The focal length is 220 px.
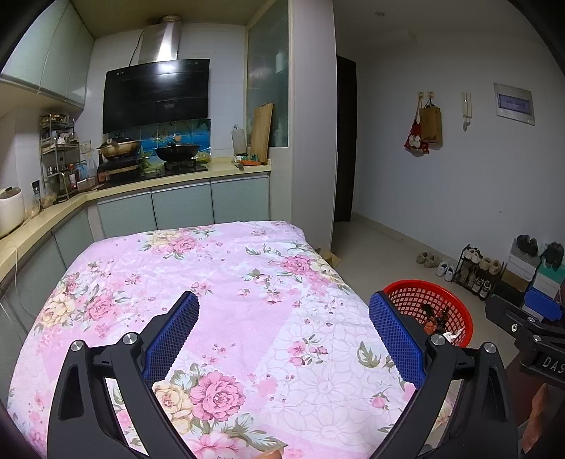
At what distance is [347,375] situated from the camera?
211 mm

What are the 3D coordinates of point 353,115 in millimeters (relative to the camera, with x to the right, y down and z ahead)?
(820, -1373, 2156)

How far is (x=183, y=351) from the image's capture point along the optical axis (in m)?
0.239

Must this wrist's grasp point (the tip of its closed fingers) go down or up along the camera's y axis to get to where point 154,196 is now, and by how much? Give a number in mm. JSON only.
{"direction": "up", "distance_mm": 248}

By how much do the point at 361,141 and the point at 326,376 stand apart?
8.366ft

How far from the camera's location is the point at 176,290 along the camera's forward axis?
357mm

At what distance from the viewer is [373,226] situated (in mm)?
2406

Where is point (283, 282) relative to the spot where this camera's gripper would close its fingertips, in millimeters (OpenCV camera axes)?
(2, 51, 256)

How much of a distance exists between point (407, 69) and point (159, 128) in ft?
7.645

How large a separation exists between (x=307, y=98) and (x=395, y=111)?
1.349 metres

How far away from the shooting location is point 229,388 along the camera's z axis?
0.195 metres

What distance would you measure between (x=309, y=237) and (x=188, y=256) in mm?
959

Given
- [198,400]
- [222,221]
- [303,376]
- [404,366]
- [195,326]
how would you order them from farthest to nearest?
[222,221] > [195,326] > [303,376] > [198,400] > [404,366]

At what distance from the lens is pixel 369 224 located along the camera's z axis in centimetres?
245.6

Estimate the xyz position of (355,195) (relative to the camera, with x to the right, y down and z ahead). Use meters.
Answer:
(0.903, -0.489, 2.574)

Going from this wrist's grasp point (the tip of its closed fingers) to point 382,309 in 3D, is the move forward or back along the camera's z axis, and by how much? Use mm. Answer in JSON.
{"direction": "back", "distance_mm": 38}

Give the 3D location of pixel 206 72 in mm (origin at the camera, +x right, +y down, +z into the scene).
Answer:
(-577, -1234, 1242)

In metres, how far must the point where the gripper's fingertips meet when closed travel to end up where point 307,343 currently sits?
0.172

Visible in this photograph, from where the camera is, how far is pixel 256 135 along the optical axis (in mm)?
1384

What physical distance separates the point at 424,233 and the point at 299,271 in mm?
1962

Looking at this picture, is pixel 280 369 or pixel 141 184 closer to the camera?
pixel 280 369

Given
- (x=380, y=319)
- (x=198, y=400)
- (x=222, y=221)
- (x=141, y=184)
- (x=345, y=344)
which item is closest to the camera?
(x=380, y=319)

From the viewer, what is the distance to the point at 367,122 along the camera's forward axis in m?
2.095

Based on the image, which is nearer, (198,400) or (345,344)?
(198,400)

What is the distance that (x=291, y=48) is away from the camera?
848 mm

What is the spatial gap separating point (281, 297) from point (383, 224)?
7.438 feet

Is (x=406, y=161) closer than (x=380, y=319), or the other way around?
(x=380, y=319)
